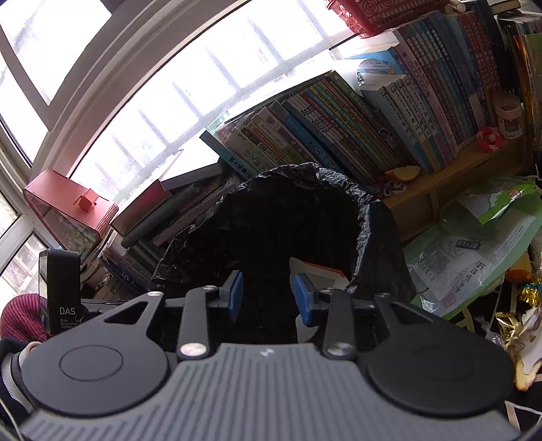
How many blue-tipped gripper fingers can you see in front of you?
Two

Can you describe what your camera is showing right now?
A gripper with blue-tipped fingers is in front of an open black plastic bag, with rows of books behind it and wrappers and other litter to the right.

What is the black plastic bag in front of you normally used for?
Holding trash

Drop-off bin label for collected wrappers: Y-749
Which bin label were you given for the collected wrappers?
The collected wrappers go to the bin labelled Y-749.

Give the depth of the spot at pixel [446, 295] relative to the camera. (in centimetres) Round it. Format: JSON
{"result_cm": 26}

